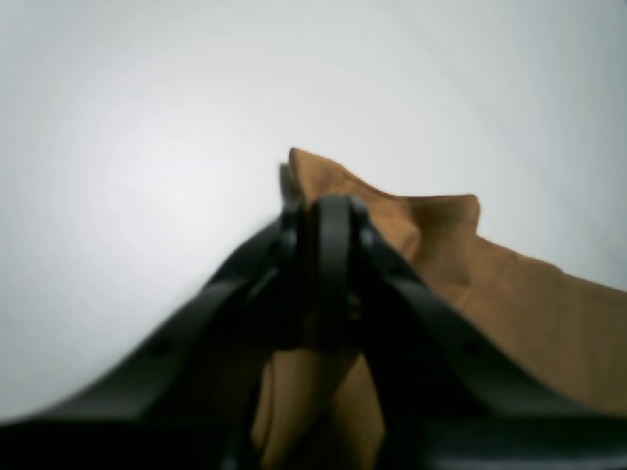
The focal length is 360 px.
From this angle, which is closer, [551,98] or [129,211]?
[129,211]

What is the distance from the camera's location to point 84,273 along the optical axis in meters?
0.09

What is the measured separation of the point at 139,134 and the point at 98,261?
3.8cm

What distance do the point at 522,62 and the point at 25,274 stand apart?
25.4 centimetres

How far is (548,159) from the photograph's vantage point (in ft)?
0.66

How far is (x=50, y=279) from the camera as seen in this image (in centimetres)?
8.8

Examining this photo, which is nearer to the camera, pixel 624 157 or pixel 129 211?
pixel 129 211

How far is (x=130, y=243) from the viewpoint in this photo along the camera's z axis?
0.319 feet

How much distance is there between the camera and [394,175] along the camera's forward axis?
14.6 centimetres

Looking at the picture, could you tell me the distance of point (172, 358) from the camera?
62mm

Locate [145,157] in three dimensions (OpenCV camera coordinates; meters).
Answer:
(-0.048, -0.022, 0.103)

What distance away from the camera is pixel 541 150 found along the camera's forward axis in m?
0.20

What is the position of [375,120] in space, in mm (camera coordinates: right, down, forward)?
(26, -47, 147)

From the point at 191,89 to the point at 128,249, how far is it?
5.4 centimetres

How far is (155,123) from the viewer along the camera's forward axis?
10.7 cm

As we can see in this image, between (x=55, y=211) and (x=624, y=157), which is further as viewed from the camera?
(x=624, y=157)

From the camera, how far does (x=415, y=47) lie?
0.17 meters

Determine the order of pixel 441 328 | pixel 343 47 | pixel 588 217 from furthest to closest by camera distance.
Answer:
pixel 588 217 > pixel 343 47 > pixel 441 328

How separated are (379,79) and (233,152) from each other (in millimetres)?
77

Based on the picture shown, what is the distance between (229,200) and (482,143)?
13.2 centimetres

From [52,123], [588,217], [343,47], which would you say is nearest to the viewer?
[52,123]

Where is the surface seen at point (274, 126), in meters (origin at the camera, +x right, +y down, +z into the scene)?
(-0.014, -0.038, 0.124)

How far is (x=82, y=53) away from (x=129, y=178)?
0.04m
